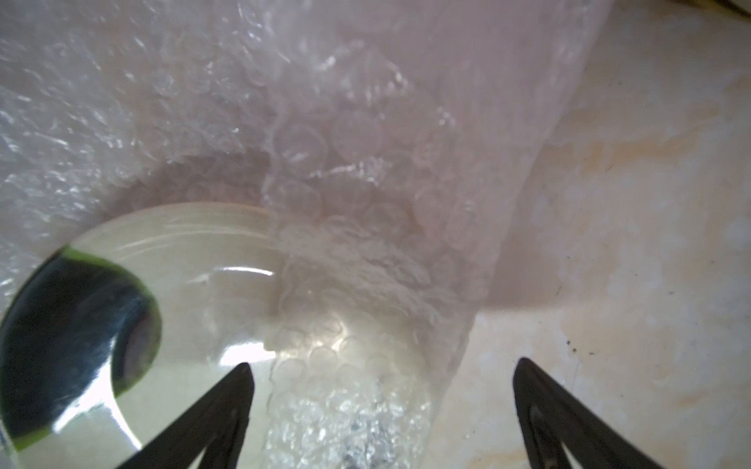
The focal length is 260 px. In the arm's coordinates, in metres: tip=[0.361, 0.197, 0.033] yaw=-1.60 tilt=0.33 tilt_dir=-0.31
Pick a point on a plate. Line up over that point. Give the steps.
Plate: pixel (182, 251)
Spot straight below the gripper: (374, 342)
Error right in the image: about -0.076 m
Error up in the image: about 0.041 m
Image right, in the arm's axes = (cos(yaw), sin(yaw)) = (cos(-1.60), sin(-1.60)) = (-0.029, -1.000)
Image up, in the arm's axes = (-sin(yaw), cos(yaw)) = (1.000, -0.029)
Move = error right * image right + error up * image up = -0.076 * (-0.029, -1.000) + 0.041 * (1.000, -0.029) = (0.043, 0.075) m
Target = tip + move = (0.361, 0.197) + (0.043, 0.075) = (0.404, 0.272) m
Length of the move = sqrt(0.043^2 + 0.075^2) = 0.086 m
Lined up before moving (within 0.02 m)? 0.086 >= 0.02, so no
